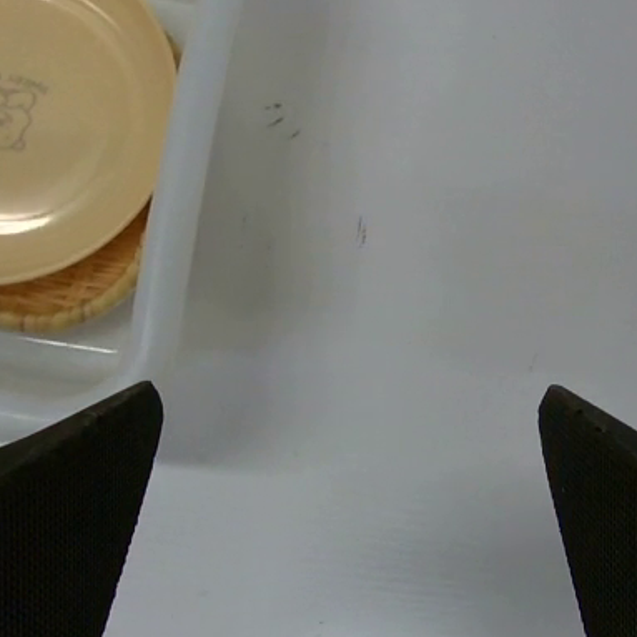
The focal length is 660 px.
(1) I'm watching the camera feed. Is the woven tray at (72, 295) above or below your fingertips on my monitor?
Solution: above
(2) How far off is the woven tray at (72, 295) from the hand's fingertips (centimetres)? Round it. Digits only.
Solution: 25
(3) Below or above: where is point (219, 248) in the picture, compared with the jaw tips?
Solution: above
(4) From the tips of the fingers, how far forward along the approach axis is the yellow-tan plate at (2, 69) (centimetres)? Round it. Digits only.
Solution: 25
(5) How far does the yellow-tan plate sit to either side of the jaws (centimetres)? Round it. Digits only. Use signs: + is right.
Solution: -20
